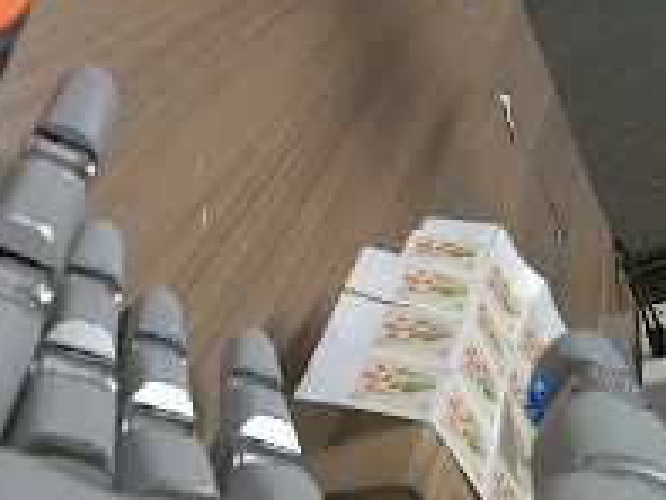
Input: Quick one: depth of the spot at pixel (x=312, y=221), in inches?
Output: It's roughly 12.1 inches from the lens.
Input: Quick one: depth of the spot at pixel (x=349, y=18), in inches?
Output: It's roughly 16.1 inches from the lens.
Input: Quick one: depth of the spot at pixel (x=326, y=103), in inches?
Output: It's roughly 13.8 inches from the lens.
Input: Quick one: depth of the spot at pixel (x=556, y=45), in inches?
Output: It's roughly 74.8 inches from the lens.
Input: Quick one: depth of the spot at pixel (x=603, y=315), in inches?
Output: It's roughly 28.7 inches from the lens.
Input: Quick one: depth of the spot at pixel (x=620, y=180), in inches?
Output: It's roughly 75.9 inches from the lens.
